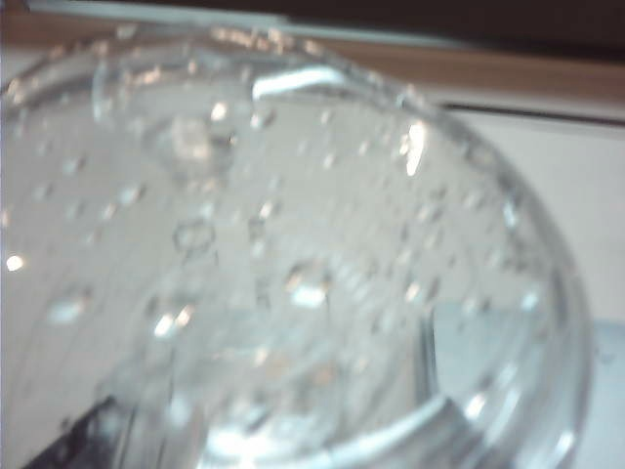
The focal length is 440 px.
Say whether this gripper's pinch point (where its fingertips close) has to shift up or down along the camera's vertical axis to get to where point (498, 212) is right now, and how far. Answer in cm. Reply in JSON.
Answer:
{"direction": "up", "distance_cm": 5.3}

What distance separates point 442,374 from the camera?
17.9 centimetres

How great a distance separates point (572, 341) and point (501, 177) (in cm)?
14.4

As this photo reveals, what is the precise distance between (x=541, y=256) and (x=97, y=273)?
9.62 inches

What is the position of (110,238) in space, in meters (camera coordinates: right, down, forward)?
(-0.121, 0.002, 0.256)

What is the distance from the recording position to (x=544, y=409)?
16.8 cm

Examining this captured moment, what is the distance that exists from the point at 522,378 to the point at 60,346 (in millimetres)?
202

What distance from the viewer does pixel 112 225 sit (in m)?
0.264

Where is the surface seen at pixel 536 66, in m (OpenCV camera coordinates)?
(0.220, -0.172, 0.455)

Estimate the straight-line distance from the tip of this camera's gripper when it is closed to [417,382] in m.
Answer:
0.109

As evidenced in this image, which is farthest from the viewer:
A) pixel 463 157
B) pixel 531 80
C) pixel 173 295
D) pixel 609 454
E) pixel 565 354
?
pixel 531 80

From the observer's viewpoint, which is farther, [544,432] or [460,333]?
[460,333]

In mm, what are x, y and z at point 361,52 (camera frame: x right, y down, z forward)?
(43, -193, 469)

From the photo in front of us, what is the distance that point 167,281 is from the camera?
23.3cm

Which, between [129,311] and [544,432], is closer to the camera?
[544,432]

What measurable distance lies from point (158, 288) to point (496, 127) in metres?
0.287

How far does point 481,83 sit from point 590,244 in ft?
0.714

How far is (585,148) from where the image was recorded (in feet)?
1.123

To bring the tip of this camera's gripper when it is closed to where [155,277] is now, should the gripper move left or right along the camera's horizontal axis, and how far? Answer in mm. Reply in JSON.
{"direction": "left", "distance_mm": 78}

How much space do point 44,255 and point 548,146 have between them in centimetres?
35.1

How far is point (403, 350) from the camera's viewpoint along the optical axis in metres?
0.204

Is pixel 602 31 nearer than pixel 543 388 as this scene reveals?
No

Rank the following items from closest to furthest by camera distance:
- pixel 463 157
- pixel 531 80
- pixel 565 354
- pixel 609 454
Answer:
pixel 609 454, pixel 565 354, pixel 463 157, pixel 531 80

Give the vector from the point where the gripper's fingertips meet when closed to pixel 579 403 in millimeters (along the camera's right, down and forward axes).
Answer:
(108, 26, 75)

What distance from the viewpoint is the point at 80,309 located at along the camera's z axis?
22.0 cm

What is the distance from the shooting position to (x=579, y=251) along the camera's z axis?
25.9cm

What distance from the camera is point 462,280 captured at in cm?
23.7
